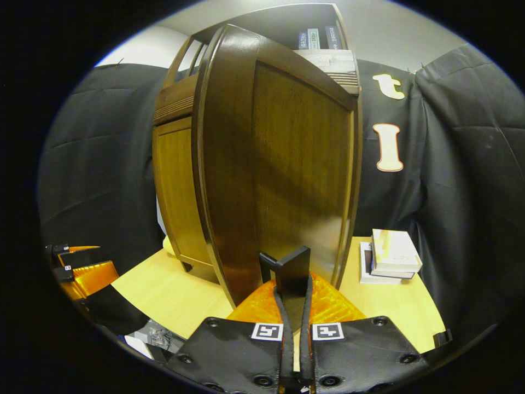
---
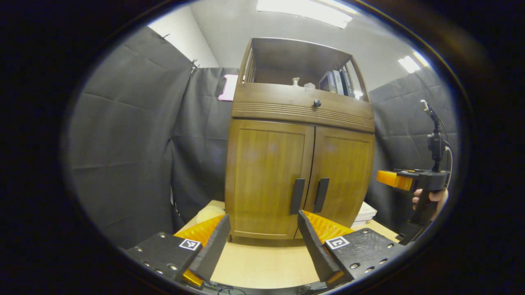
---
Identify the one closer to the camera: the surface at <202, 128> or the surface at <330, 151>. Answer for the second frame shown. The surface at <330, 151>.
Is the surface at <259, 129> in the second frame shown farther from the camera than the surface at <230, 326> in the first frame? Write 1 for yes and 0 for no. 1
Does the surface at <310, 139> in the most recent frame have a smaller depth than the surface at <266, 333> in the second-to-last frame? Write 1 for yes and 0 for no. 0
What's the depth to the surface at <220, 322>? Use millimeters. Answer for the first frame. Roughly 55 mm.
